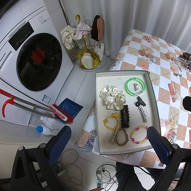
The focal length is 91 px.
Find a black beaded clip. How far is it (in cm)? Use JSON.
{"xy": [125, 117], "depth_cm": 29.9}
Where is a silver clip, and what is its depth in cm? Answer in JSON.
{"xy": [142, 113], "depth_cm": 30.7}
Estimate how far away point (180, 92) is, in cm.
34.1
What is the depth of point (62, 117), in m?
0.696
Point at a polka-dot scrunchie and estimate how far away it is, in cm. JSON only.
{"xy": [113, 97], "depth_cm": 29.2}
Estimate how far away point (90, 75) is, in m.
1.047
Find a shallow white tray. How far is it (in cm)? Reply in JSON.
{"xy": [153, 94], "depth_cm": 30.7}
